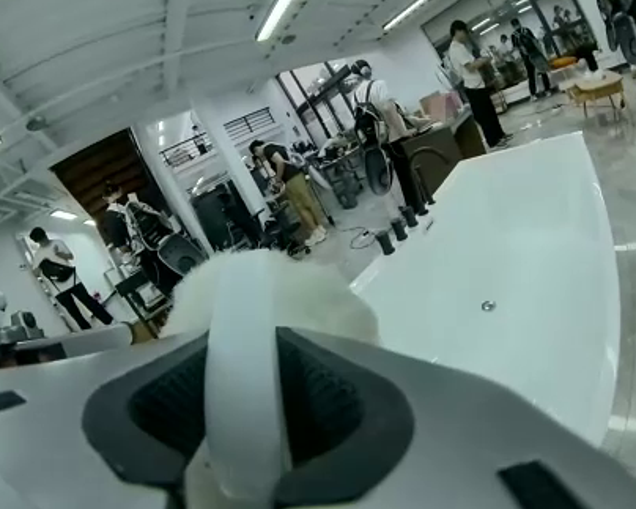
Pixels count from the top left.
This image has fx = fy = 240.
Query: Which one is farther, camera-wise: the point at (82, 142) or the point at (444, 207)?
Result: The point at (82, 142).
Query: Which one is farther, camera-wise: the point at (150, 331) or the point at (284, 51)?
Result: The point at (284, 51).
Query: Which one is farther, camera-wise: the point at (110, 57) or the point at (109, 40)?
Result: The point at (110, 57).
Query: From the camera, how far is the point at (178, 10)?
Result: 1094 mm.
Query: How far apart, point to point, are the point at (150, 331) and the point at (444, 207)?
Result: 2928 mm.
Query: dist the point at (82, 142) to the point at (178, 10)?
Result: 1987 mm.
